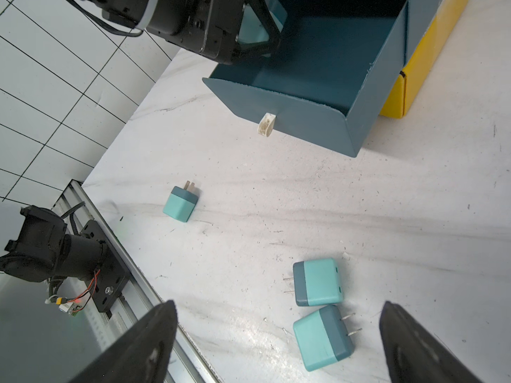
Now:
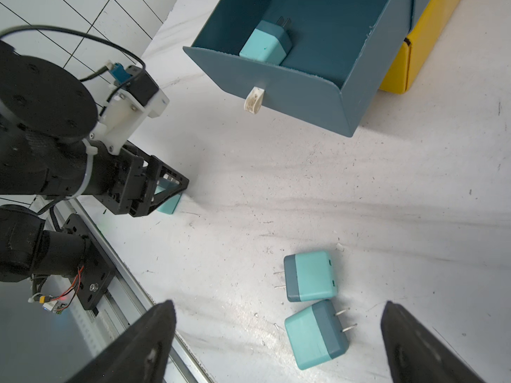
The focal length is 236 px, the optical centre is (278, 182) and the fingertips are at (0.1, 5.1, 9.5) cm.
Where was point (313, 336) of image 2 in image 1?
[320, 339]
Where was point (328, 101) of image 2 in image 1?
[334, 126]
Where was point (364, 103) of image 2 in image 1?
[366, 127]
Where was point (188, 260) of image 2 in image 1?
[201, 266]
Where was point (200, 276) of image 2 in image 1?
[212, 282]
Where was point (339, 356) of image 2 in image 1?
[345, 358]
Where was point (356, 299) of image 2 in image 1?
[361, 306]
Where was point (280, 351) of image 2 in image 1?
[288, 355]
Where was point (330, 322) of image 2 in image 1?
[336, 326]
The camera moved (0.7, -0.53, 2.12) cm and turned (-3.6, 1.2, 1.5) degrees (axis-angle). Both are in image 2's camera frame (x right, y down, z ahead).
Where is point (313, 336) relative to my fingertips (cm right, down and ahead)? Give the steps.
In image 1: (320, 339)
Lens distortion: small
Corrected for the turn = (320, 339) rotated by (3.6, -1.2, -1.5) degrees = (317, 317)
Shift in y = 317 - 336 = -19 px
Pixels from centre = 317 - 182 = 135 px
Depth = (focal length * move down - pixels from centre * move ahead) / shift = (236 * (-0.53) - 135 * 2.12) / (-19) = (-125.08 - 286.2) / (-19) = -411.28 / (-19) = 21.6 cm
Right of the camera ~ 3.3 cm
Down from the camera ~ 13.2 cm
From the fingertips = (right, down, depth) - fingertips = (3.3, 13.2, 21.6) - (0.1, 5.1, 9.5) = (3.2, 8.1, 12.1) cm
Between the fingers? no
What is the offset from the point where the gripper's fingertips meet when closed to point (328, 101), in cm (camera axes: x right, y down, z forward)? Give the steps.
In image 1: (334, 126)
Lens distortion: small
Corrected for the turn = (334, 126) rotated by (3.6, -1.2, -1.5) degrees = (328, 109)
Shift in y = 109 - 101 = 8 px, too small to triangulate
Depth ~ 16.9 cm
Right of the camera ~ 3.6 cm
Down from the camera ~ -5.4 cm
From the fingertips = (right, down, depth) - fingertips = (3.6, -5.4, 16.9) - (0.1, 5.1, 9.5) = (3.5, -10.5, 7.4) cm
Between the fingers? no
